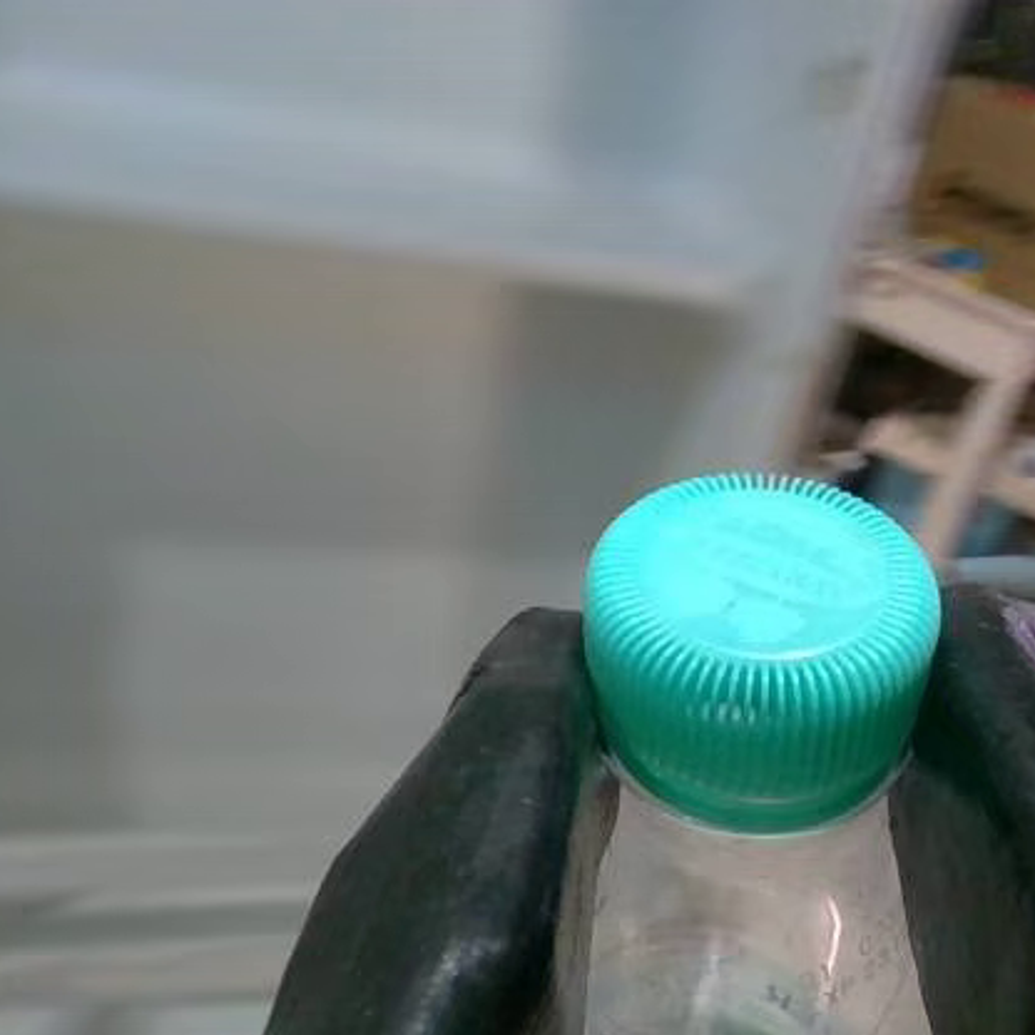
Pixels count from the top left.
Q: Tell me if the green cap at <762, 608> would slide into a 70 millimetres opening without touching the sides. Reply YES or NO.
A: YES
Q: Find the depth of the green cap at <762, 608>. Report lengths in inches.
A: Depth: 3.2 inches.
